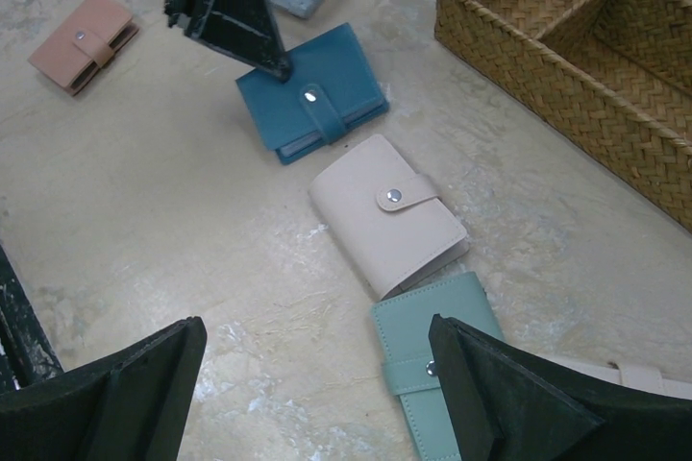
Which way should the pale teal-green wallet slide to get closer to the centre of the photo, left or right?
Left.
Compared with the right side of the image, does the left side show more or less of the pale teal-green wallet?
Less.
